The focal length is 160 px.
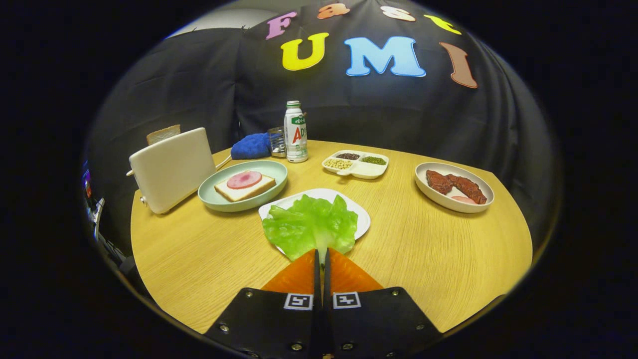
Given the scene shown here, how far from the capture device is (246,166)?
389 millimetres

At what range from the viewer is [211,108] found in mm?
786

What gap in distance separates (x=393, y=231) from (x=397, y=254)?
0.047m

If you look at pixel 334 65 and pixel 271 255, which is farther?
pixel 334 65

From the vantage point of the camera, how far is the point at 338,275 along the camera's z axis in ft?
0.315

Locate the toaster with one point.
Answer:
[172,169]

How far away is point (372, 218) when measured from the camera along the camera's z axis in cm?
24.7

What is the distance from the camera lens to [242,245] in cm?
19.5

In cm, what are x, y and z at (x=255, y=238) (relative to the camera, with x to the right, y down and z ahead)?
(-9.9, 8.6, 21.0)

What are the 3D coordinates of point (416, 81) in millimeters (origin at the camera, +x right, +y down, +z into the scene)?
(373, -483, 437)

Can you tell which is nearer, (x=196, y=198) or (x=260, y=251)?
(x=260, y=251)

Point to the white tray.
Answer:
[361,212]

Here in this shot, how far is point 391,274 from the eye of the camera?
0.147 meters

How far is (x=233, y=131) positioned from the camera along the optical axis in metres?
1.024

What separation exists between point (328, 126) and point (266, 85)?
0.515 meters

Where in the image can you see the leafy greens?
[310, 224]

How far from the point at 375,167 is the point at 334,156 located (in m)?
0.135

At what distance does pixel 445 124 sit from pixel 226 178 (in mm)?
794

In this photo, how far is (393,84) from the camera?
1.623 ft

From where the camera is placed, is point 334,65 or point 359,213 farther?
point 334,65
